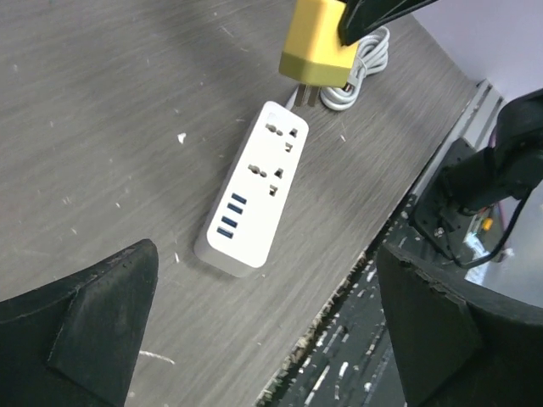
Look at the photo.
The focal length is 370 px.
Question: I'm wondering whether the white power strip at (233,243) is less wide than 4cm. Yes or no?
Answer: No.

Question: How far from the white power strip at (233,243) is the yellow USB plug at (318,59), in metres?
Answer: 0.135m.

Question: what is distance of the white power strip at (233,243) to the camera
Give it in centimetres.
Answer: 26.4cm.

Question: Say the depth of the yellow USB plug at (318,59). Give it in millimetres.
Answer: 198mm.

